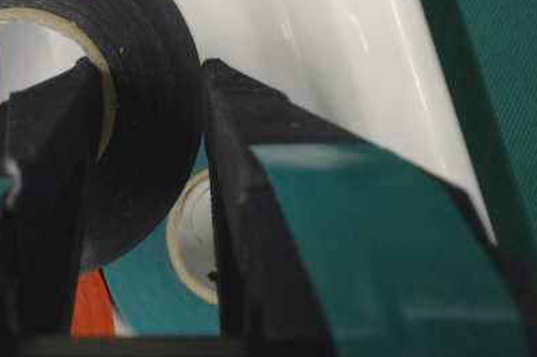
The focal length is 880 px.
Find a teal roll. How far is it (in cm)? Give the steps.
Position in the image: (157, 305)
Edge pixels: (120, 314), (182, 282)
Span in pixels = √((182 − 120)² + (314 − 282)²) = 70 px
Physical span ≈ 1.8 cm
Distance from the camera = focal length × physical span ÷ span in pixels = 880 × 1.8 ÷ 70 = 22.6 cm
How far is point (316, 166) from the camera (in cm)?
9.7
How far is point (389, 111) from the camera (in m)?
0.241
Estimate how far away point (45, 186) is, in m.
0.103
